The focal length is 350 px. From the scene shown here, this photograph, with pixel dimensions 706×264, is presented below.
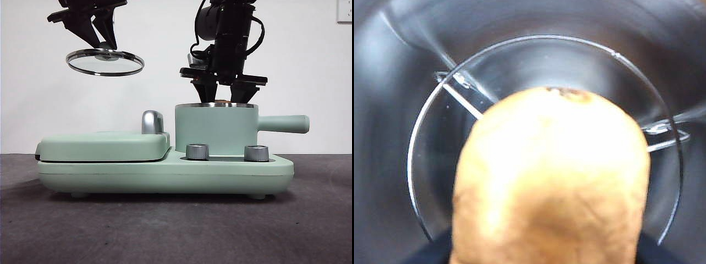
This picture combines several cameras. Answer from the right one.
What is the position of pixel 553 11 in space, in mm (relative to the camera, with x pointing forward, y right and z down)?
(160, 11, -54)

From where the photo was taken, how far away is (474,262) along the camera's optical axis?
76 mm

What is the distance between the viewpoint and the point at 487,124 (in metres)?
0.08

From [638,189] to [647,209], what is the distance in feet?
0.36

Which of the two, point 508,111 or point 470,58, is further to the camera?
point 470,58

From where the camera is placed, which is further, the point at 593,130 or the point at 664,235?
the point at 664,235

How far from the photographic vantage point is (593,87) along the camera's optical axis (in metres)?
0.17

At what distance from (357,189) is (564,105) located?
0.11 metres

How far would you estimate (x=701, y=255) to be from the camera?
6.26 inches

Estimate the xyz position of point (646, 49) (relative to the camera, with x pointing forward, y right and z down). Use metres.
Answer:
(0.184, 0.061, -0.043)

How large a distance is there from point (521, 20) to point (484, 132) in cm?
9.5

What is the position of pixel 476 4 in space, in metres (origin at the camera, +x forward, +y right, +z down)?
(0.160, -0.024, -0.057)

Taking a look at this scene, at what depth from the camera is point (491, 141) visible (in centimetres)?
7.8

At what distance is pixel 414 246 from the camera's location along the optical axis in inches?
6.12

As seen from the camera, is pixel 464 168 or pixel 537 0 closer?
pixel 464 168

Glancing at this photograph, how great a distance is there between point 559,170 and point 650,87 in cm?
10.8

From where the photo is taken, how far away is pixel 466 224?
0.257ft

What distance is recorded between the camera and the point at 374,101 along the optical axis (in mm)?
165

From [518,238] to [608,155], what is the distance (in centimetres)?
2.6

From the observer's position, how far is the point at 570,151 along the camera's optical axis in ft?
0.24

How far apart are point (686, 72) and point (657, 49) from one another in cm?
1.9
